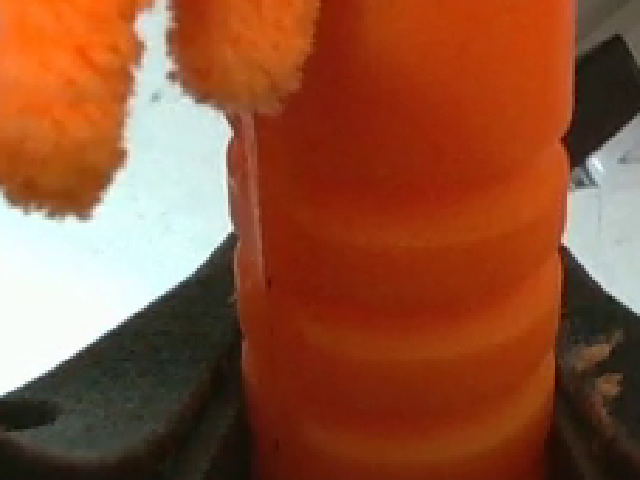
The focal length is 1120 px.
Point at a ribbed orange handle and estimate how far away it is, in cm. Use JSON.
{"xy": [398, 201], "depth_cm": 7.6}
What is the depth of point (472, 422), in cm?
8.2
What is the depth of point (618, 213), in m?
0.41
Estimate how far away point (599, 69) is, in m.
0.35
